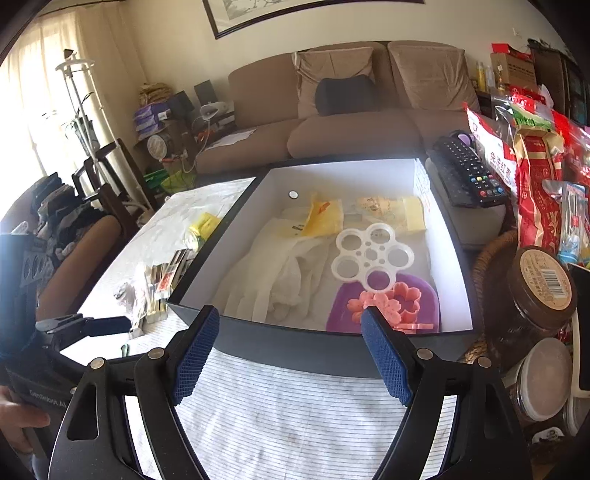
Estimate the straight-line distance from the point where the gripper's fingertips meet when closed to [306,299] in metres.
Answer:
0.160

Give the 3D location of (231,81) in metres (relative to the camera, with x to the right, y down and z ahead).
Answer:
(-0.446, -1.261, 1.375)

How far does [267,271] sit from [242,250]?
0.077 meters

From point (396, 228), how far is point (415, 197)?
0.074m

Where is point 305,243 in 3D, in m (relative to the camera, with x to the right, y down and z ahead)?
(0.022, -0.002, 0.313)

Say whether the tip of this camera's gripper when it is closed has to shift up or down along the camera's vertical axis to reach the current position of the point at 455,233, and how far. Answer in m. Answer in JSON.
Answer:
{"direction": "up", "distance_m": 0.049}

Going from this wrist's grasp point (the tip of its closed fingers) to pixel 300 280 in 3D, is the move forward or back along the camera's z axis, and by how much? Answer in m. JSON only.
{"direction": "forward", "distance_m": 0.142}

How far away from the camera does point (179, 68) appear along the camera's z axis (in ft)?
4.571

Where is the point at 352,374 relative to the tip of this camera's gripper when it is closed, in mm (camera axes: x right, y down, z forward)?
(64, 97, 73)

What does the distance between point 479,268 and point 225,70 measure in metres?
1.998

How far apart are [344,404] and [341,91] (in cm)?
138.0

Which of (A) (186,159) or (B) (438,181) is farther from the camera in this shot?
(A) (186,159)

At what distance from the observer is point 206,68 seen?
4.530ft

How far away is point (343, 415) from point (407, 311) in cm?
13.2

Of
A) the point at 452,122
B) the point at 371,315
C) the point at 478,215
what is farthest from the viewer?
the point at 452,122

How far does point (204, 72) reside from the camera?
4.624ft

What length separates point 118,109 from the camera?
4.231 ft

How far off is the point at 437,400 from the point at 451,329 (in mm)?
170

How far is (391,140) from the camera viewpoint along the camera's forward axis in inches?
33.62

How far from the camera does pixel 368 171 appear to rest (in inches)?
14.80

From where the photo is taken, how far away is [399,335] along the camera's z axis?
0.270 feet

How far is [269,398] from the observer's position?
0.215 metres

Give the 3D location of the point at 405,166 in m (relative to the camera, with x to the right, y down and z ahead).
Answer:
(0.204, -0.139, 0.349)

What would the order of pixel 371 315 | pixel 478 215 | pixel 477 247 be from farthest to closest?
pixel 477 247 > pixel 478 215 > pixel 371 315

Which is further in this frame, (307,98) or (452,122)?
(307,98)

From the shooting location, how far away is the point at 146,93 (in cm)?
139.0

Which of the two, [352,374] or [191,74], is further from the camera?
[191,74]
